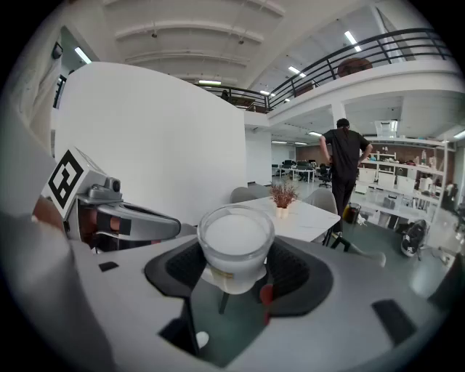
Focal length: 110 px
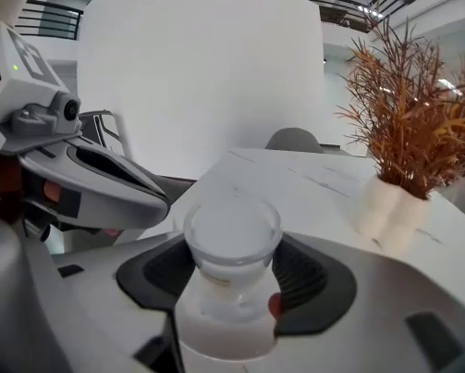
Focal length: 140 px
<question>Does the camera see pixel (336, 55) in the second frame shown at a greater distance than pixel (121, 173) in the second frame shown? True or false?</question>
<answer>True.</answer>
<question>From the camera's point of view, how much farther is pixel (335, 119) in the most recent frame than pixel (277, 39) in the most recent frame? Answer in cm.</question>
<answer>The depth of pixel (335, 119) in the most recent frame exceeds that of pixel (277, 39) in the most recent frame by 232 cm.</answer>
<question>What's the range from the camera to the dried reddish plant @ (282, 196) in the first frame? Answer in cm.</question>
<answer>The photo places the dried reddish plant @ (282, 196) in the first frame at a depth of 68 cm.</answer>
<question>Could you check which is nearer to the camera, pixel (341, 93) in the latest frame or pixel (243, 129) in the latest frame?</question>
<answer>Of pixel (341, 93) in the latest frame and pixel (243, 129) in the latest frame, the one in front from the camera's view is pixel (243, 129) in the latest frame.</answer>
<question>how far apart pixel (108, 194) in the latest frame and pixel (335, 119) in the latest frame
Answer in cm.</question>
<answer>Measured in 3D, the distance from pixel (108, 194) in the latest frame to pixel (335, 119) in the latest frame is 455 cm.</answer>
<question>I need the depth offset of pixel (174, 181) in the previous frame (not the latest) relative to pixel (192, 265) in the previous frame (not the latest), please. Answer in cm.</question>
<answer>Subtracting the depth of pixel (192, 265) in the previous frame (not the latest) from that of pixel (174, 181) in the previous frame (not the latest) gives 140 cm.</answer>
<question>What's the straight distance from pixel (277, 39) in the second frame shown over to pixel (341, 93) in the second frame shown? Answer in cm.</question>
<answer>The direct distance between pixel (277, 39) in the second frame shown and pixel (341, 93) in the second frame shown works out to 344 cm.</answer>
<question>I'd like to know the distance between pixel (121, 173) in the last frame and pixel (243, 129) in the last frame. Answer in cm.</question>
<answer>From pixel (121, 173) in the last frame to pixel (243, 129) in the last frame it is 123 cm.</answer>
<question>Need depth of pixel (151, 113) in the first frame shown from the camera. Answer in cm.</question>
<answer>Along the camera's viewing axis, pixel (151, 113) in the first frame shown is 115 cm out.</answer>
